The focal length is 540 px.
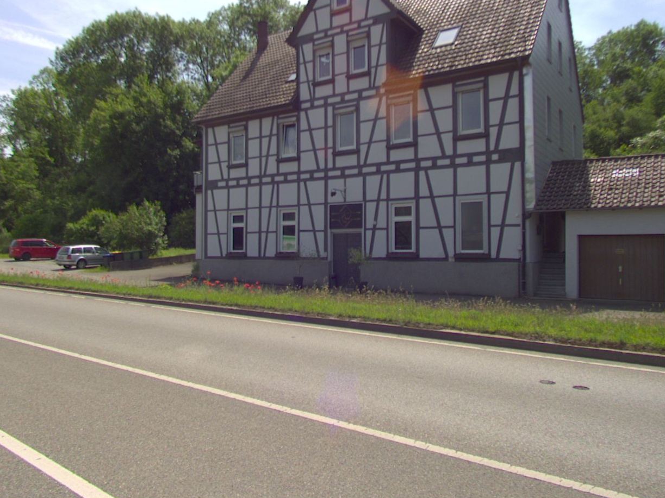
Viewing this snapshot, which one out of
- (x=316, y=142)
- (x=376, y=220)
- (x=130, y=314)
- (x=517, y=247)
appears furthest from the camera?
(x=316, y=142)

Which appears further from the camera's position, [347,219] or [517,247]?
[347,219]

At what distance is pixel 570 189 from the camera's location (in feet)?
63.7

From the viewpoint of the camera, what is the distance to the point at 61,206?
7149 centimetres

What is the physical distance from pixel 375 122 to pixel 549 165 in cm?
702

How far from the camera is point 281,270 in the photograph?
81.5 feet

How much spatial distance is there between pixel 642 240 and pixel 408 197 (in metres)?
8.04

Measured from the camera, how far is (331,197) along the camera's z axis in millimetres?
23593

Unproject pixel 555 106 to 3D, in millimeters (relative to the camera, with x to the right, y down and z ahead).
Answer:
(9293, -5794, 22929)

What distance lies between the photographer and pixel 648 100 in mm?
58952

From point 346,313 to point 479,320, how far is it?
225 cm

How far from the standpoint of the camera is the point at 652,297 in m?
17.7

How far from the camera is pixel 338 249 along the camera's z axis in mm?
23552

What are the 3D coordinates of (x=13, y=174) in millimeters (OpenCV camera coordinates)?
(-40130, -9110, 65895)

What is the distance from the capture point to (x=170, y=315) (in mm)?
10933

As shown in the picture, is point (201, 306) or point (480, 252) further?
point (480, 252)

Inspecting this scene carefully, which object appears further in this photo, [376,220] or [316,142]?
[316,142]

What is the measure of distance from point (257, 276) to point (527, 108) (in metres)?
13.6

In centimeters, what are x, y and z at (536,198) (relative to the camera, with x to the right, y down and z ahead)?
(714, -174, 1935)

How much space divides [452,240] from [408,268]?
6.64ft

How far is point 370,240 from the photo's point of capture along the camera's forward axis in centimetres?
2256

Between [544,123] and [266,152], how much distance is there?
40.0 ft

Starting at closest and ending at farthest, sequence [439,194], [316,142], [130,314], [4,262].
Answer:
[130,314]
[439,194]
[316,142]
[4,262]
